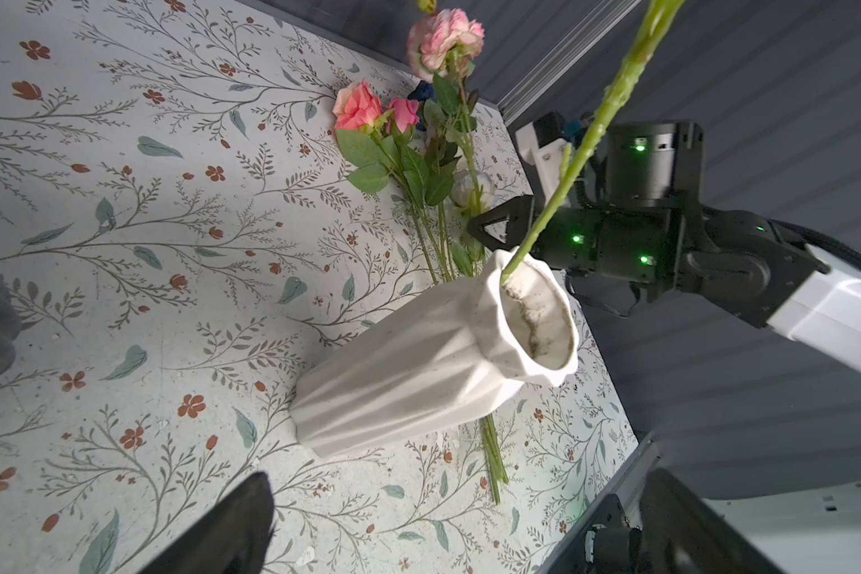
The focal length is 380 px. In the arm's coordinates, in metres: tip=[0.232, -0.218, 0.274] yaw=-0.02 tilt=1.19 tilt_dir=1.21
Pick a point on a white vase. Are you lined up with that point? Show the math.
White vase: pixel (429, 370)
Going straight down, the gripper lands at: (210, 535)
Error right in the picture ≈ 0.045 m
Error up in the picture ≈ 0.064 m
Picture right, in the arm's axes = (cos(yaw), sin(yaw)) = (cos(-0.02), sin(-0.02)) = (1.000, -0.020)
Picture up, in the arm's axes = (-sin(yaw), cos(yaw)) = (0.020, 1.000)
Move = error right · picture right + error up · picture up = 0.045 · (1.000, -0.020) + 0.064 · (0.020, 1.000) = (0.046, 0.063) m
Goal = tip + move = (0.232, -0.218) + (0.046, 0.063) = (0.278, -0.155) m
Length of the move = √(0.046² + 0.063²) = 0.078 m
Lined up (within 0.02 m)? 0.078 ≥ 0.02, so no
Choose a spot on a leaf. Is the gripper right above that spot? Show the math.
Leaf: pixel (135, 354)
Going straight down, the gripper lands at: (210, 535)
Error right in the picture ≈ -0.081 m
Error up in the picture ≈ 0.100 m
Picture right, in the arm's axes = (cos(yaw), sin(yaw)) = (cos(-0.02), sin(-0.02)) = (1.000, -0.020)
Picture up, in the arm's axes = (-sin(yaw), cos(yaw)) = (0.020, 1.000)
Move = error right · picture right + error up · picture up = -0.081 · (1.000, -0.020) + 0.100 · (0.020, 1.000) = (-0.079, 0.102) m
Goal = tip + move = (0.232, -0.218) + (-0.079, 0.102) = (0.153, -0.116) m
Length of the move = √((-0.079)² + 0.102²) = 0.129 m
Lined up (within 0.02 m)? 0.129 ≥ 0.02, so no
